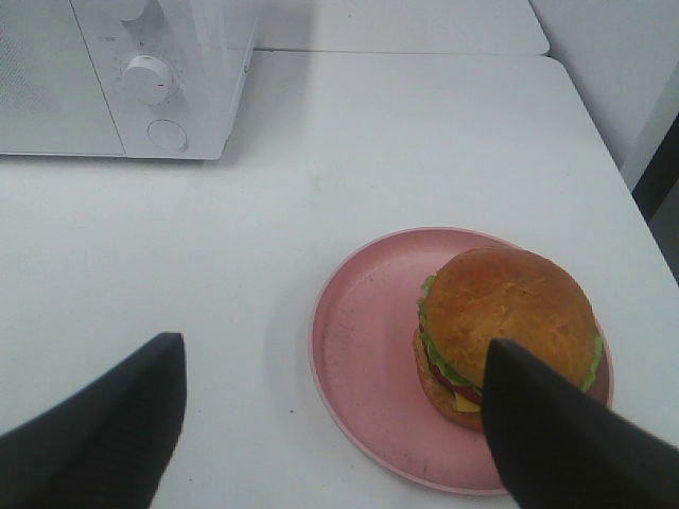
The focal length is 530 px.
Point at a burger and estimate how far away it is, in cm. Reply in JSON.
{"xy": [509, 302], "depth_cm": 28.6}
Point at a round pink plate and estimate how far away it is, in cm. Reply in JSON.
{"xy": [362, 329], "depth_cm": 40.0}
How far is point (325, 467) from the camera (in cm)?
34.1
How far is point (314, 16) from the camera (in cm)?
75.8
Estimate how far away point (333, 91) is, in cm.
63.3
